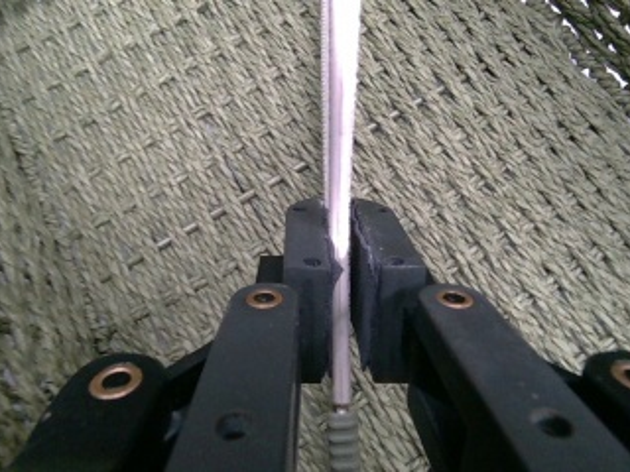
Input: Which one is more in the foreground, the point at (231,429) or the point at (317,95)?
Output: The point at (231,429).
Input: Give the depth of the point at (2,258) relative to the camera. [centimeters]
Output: 13.2 centimeters.
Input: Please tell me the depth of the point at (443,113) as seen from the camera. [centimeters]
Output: 19.4 centimeters.
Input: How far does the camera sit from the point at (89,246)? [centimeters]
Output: 18.0 centimeters.
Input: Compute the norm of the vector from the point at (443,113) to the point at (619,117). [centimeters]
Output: 7.9 centimeters.
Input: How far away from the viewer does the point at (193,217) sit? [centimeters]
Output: 18.3 centimeters.
